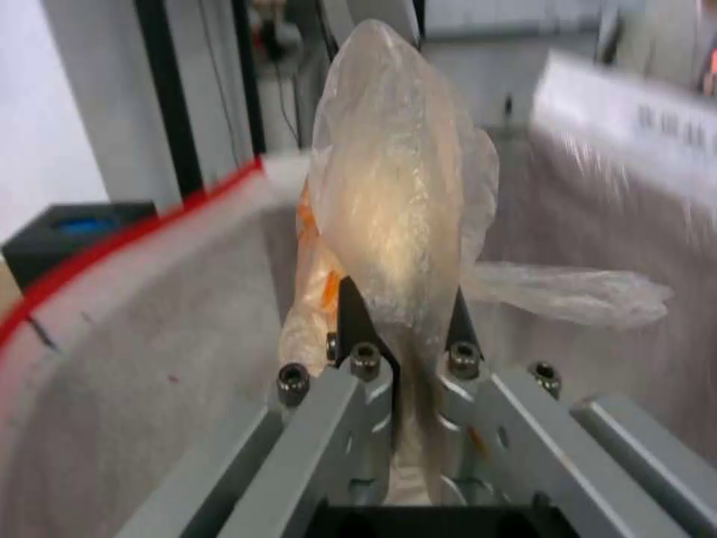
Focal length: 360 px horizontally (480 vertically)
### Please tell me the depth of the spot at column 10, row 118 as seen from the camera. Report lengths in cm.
Its depth is about 62.0cm.

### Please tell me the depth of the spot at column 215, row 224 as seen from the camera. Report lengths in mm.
Roughly 232mm.

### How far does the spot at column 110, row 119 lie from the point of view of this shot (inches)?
About 27.3in.

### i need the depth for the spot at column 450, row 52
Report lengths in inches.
Depth: 103.1in.

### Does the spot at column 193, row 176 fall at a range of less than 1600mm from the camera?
Yes.

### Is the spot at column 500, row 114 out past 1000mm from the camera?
Yes.

